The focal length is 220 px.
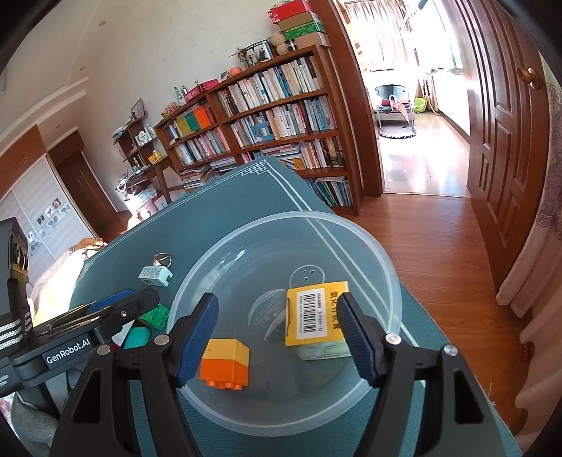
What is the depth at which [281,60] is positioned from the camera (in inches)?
34.21

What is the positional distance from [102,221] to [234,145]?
156.07 inches

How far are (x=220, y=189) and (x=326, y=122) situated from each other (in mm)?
907

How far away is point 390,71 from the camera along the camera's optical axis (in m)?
2.61

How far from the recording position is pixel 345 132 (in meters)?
1.06

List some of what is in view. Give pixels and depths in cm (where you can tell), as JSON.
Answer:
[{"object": "studded yellow-orange block", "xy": [225, 362], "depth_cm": 14.8}, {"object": "round clear plastic bowl", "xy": [383, 253]}, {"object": "yellow cardboard box", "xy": [316, 318], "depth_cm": 12.9}]

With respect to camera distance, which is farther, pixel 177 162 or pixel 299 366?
pixel 177 162

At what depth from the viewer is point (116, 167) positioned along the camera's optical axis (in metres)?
2.83

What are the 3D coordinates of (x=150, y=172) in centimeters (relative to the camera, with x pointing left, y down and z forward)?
(117.6, -63.2, 170.5)

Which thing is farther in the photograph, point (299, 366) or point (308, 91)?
point (308, 91)

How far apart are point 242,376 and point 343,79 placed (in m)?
1.39

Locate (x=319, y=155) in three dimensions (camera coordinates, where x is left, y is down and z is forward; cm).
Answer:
(-27.0, -53.3, 126.3)

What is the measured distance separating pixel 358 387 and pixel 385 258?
103 millimetres

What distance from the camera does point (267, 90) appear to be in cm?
108.3

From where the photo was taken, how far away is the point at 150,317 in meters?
0.23

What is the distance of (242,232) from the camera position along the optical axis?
26.0 cm

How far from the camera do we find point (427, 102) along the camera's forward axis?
267.9 centimetres

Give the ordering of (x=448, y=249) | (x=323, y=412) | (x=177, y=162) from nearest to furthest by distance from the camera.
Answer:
(x=323, y=412) → (x=448, y=249) → (x=177, y=162)
